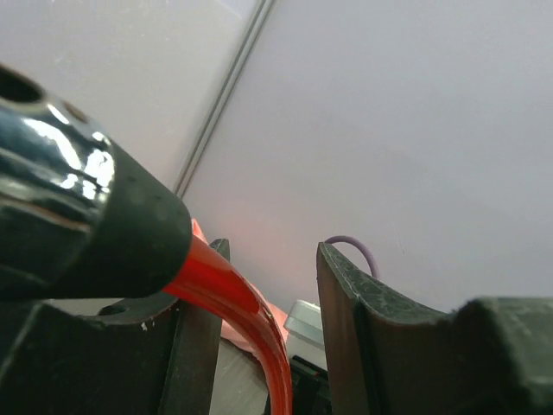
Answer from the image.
[request] Along the viewing direction, how far away is the spot at pixel (512, 167)? A rough figure will do.
[reply] 27in.
[request] Compare the depth of the spot at pixel (441, 262) and the spot at pixel (327, 393); which is closer to the camera?
[reply] The spot at pixel (327, 393).
[request] Is the spot at pixel (513, 18) less than 11in from the camera? Answer yes or no.
[reply] No.
[request] Say the depth of the spot at pixel (508, 281). A rough figure will do.
[reply] 28in.
[request] depth from camera for the spot at pixel (301, 151)
A rough figure will do.
[reply] 33in.
[request] What's the depth of the spot at pixel (514, 70) in this frame? A rough figure will do.
[reply] 26in.
